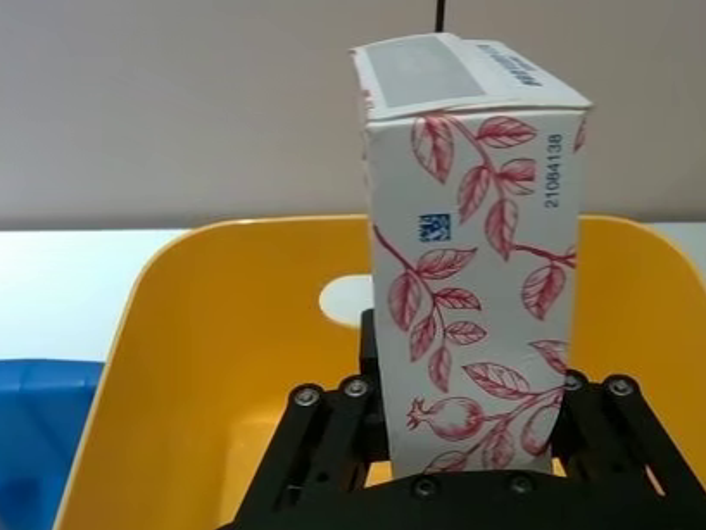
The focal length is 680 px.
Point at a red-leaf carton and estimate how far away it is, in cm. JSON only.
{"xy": [468, 325], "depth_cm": 12.2}
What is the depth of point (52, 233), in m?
0.39
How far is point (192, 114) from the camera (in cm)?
37.0
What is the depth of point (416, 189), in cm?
10.9
